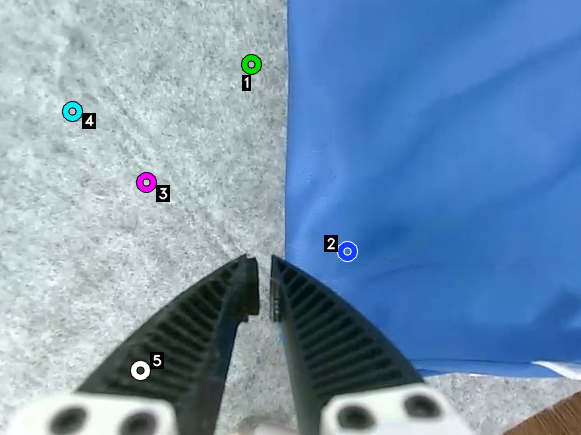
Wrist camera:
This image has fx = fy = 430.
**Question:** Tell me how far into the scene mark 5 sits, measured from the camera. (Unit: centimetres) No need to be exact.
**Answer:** 9

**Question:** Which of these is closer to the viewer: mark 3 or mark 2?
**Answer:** mark 2

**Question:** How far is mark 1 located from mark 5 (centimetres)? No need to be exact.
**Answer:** 13

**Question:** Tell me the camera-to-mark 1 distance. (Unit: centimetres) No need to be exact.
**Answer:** 18

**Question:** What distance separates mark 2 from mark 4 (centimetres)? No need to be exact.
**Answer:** 13

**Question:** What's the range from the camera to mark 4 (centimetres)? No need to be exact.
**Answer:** 18

